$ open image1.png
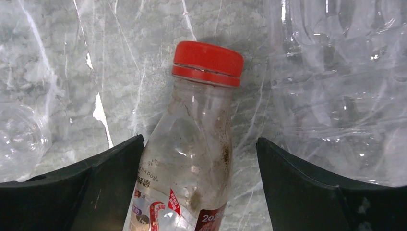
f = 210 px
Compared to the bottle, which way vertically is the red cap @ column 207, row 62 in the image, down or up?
up

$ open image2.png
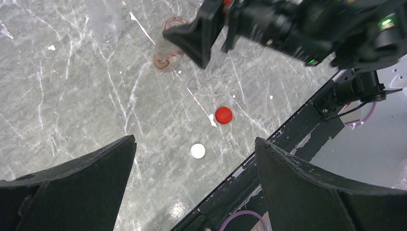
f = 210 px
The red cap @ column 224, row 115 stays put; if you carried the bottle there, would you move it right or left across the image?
right

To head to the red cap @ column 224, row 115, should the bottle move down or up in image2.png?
down

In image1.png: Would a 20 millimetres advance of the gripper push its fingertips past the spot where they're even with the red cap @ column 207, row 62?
yes

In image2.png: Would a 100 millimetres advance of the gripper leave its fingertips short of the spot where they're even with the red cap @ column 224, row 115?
yes

